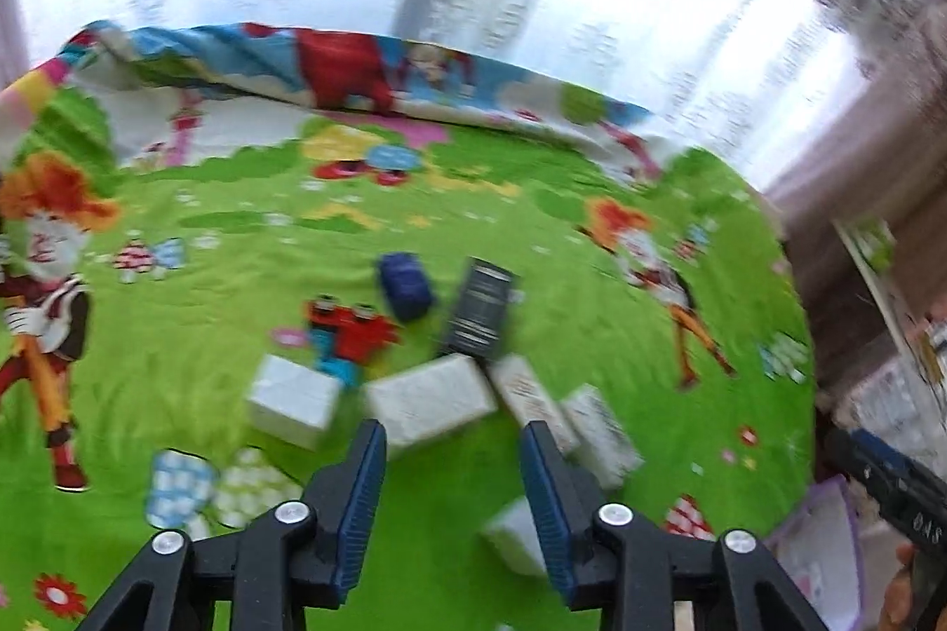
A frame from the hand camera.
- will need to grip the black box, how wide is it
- 1.5 inches
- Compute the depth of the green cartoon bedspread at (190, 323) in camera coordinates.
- 10.4 inches
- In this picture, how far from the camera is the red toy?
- 10.6 inches
